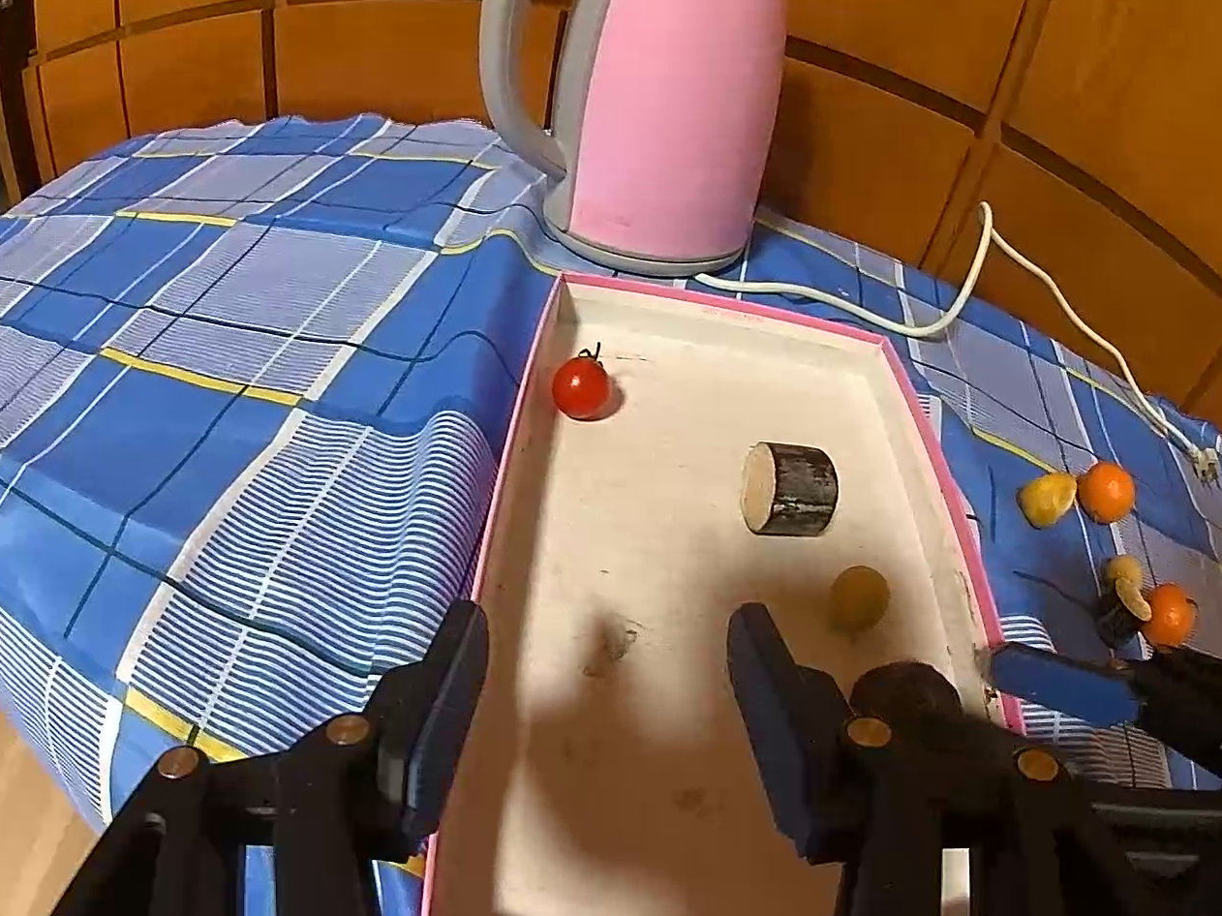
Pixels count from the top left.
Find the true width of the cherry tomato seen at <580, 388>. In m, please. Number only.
0.025
